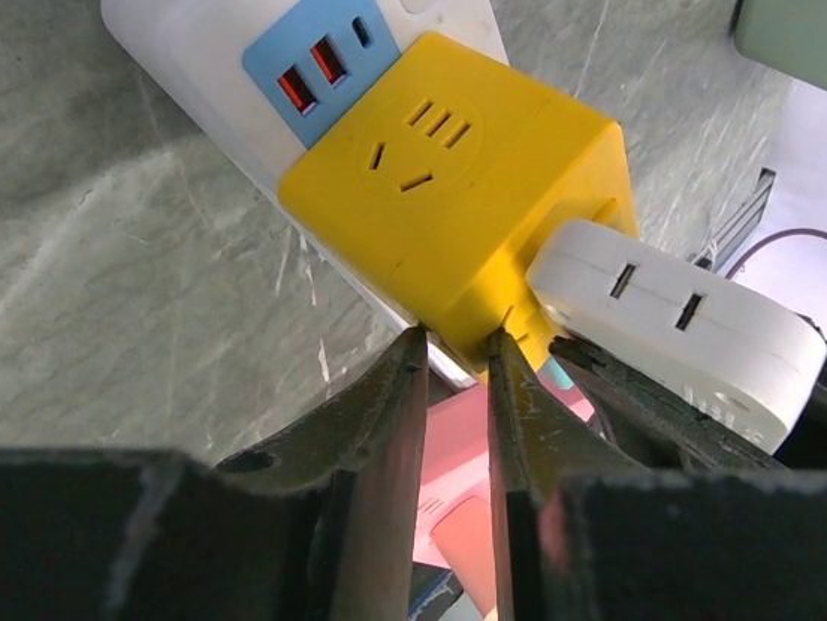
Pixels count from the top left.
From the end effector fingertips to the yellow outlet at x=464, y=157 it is 1.7 inches.
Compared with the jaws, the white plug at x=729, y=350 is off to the right.
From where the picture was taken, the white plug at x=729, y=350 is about 4.2 inches away.
